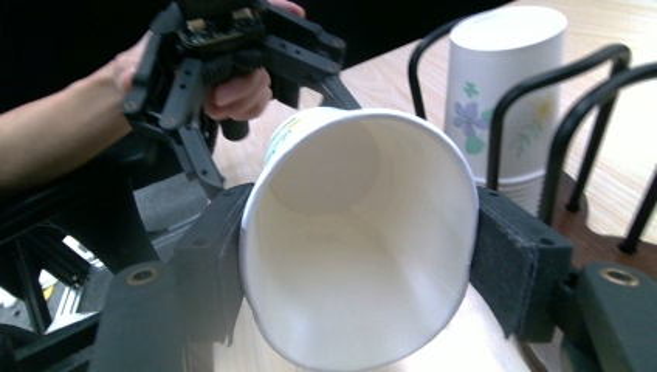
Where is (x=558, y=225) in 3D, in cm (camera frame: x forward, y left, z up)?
(21.8, -15.0, -2.6)

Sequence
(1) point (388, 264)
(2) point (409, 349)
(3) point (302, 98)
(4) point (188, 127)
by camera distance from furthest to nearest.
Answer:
(3) point (302, 98) → (4) point (188, 127) → (1) point (388, 264) → (2) point (409, 349)

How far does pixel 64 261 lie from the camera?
1272mm

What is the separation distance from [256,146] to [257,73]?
0.658 ft

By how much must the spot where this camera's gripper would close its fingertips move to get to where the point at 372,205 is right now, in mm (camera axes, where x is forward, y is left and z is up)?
(42, -12, -3)

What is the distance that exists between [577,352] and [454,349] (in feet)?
0.480

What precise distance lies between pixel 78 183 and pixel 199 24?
0.913ft

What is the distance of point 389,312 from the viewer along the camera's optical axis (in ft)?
0.324

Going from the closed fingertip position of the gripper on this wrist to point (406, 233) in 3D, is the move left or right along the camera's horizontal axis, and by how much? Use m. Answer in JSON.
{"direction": "right", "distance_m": 0.020}

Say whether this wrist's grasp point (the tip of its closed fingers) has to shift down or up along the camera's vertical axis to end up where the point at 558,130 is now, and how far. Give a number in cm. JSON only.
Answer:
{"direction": "up", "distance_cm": 2.7}

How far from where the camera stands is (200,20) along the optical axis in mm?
194

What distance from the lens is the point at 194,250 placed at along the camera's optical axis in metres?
0.066

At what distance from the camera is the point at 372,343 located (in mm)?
91

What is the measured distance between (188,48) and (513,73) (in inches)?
6.80

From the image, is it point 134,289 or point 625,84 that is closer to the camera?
point 134,289

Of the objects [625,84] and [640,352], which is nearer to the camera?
[640,352]

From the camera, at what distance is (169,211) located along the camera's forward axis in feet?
4.931

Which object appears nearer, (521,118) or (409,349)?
(409,349)

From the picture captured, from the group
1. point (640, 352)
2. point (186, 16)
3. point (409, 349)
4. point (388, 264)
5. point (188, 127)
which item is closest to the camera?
point (640, 352)

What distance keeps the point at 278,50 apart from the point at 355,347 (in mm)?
168

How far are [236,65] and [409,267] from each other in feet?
0.534

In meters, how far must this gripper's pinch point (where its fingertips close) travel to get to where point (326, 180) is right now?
0.042

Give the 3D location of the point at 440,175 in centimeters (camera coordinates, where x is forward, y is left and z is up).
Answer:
(9.3, -3.1, 0.3)

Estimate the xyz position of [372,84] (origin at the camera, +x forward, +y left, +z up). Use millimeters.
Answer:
(460, -61, 138)

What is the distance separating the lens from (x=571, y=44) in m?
0.395

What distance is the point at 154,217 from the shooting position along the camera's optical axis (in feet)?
4.926

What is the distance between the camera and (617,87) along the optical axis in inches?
4.97
